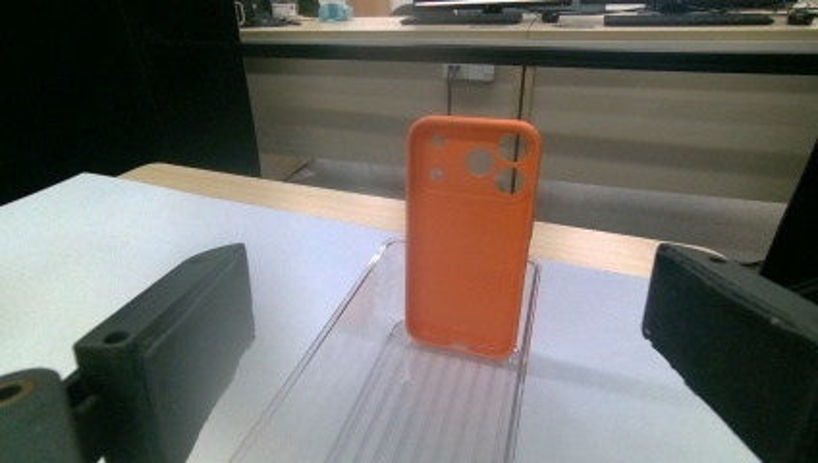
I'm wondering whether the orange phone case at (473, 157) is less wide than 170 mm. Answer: yes
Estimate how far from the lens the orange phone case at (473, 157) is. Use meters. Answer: Its depth is about 0.239 m.
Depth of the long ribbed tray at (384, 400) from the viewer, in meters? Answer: Depth: 0.257 m.
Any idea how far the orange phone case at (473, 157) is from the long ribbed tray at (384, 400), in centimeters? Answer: The distance is about 15.6 cm.
